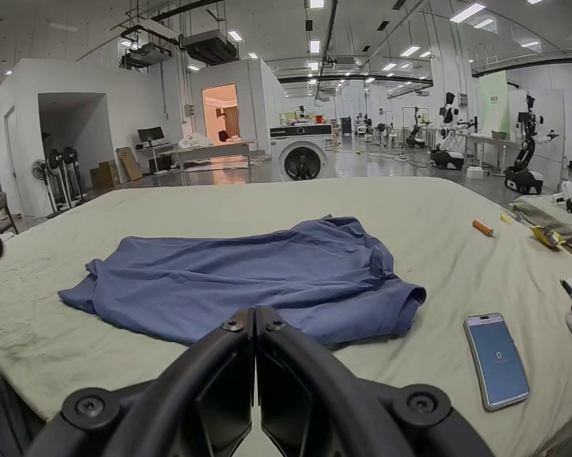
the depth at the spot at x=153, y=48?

4.15 m.

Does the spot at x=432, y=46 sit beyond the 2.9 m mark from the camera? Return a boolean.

True

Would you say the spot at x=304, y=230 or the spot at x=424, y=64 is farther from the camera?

The spot at x=424, y=64.

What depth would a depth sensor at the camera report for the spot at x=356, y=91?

7.15 m.

